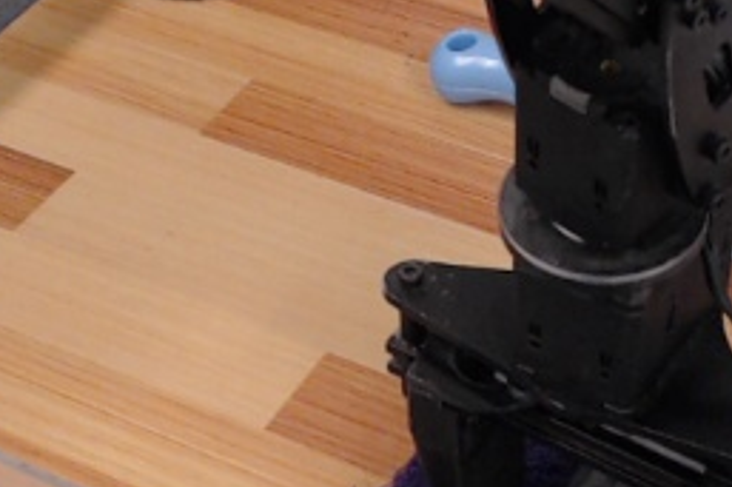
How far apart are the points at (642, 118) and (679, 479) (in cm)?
9.6
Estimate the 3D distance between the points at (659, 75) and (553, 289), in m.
0.053
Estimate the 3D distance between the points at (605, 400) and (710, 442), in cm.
2.3
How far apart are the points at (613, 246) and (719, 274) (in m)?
0.055
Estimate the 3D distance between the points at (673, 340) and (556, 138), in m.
0.063
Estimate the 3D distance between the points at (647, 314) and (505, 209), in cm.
3.4
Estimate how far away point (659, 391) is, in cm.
35.3
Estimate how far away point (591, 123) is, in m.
0.299
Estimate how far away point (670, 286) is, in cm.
33.7
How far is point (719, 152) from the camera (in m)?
0.304
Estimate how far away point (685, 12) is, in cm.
27.1
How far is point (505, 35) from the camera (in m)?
0.310
